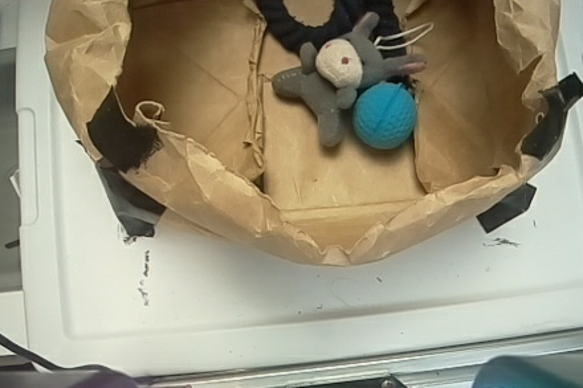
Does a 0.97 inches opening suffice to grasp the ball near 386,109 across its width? no
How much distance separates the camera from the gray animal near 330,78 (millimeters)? About 257 millimeters.
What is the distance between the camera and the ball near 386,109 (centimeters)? 26.0 centimeters or so.
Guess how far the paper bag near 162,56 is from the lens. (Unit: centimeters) About 29.6 centimeters from the camera.
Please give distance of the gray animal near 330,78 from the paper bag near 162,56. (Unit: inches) It's about 4.8 inches.
